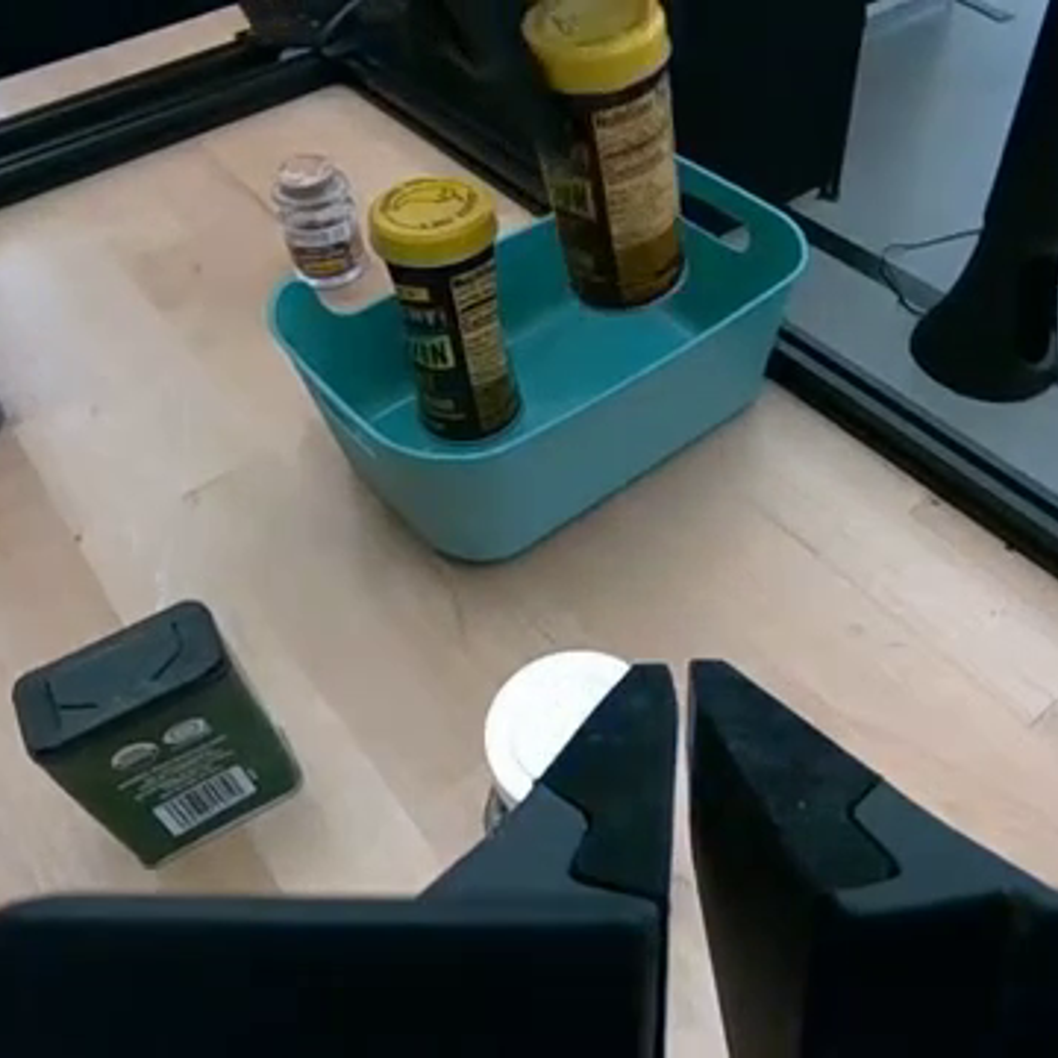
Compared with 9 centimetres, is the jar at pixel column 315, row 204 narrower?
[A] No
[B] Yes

B

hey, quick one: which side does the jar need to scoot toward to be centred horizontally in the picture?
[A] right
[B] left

A

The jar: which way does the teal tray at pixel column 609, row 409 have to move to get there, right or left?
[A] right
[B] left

B

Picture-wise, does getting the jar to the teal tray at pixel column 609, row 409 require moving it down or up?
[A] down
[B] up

A

